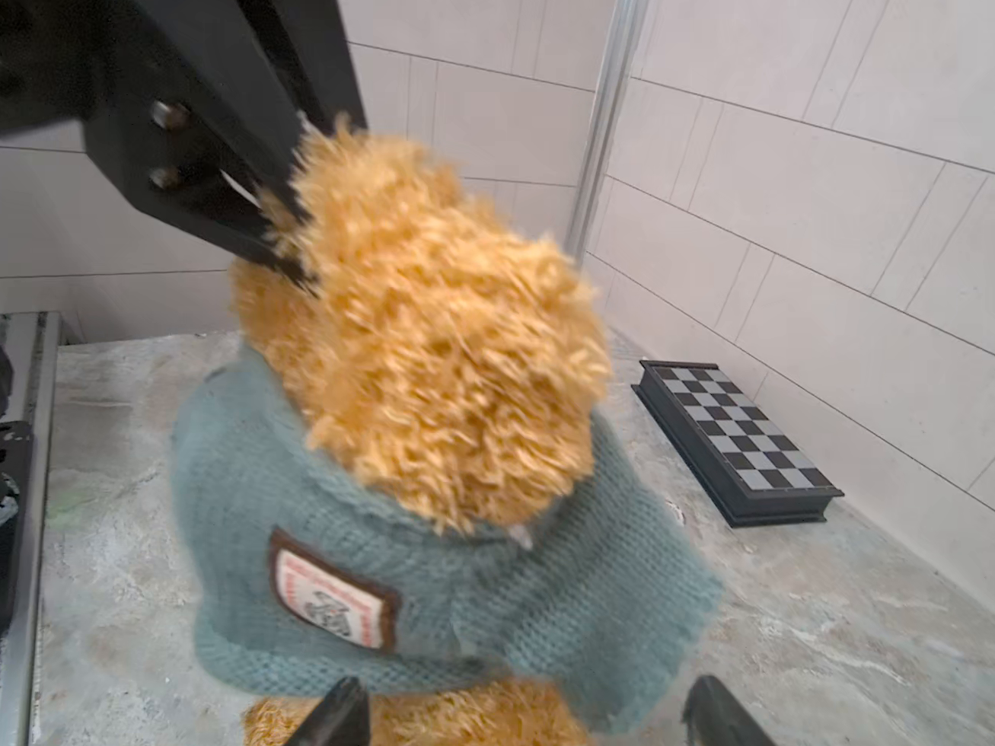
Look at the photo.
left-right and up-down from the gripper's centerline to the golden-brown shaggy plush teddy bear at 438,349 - 0in to the left, 2in up
